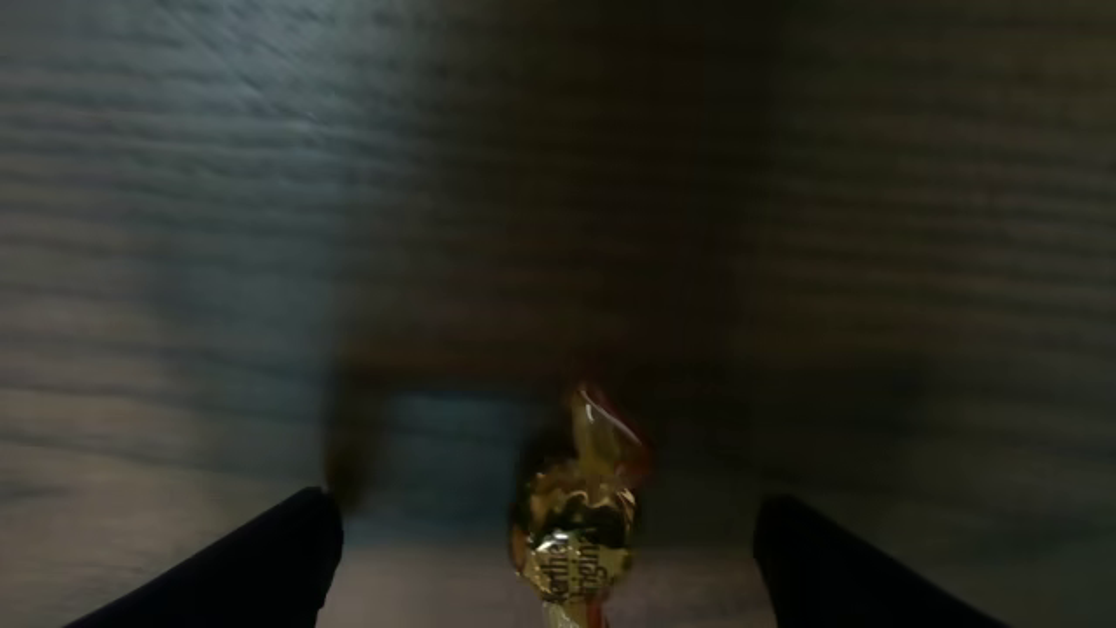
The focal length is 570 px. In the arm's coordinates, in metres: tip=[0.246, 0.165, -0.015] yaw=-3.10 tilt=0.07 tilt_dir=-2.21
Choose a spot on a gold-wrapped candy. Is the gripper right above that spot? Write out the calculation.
Gold-wrapped candy: pixel (576, 534)
Spot straight below the gripper: (556, 494)
Offset right in the image ≈ 0.003 m
Offset up in the image ≈ 0.003 m
Image right, in the arm's axes = (cos(yaw), sin(yaw)) = (cos(-3.10), sin(-3.10)) = (-0.999, -0.042)
Image up, in the arm's axes = (-sin(yaw), cos(yaw)) = (0.042, -0.999)
Move = offset right × image right + offset up × image up = 0.003 × (-0.999, -0.042) + 0.003 × (0.042, -0.999) = (-0.003, -0.003) m
Target = tip + move = (0.246, 0.165) + (-0.003, -0.003) = (0.243, 0.162) m
Length of the move = √((-0.003)² + (-0.003)²) = 0.004 m
Lined up (within 0.02 m)? 0.004 < 0.02, so yes
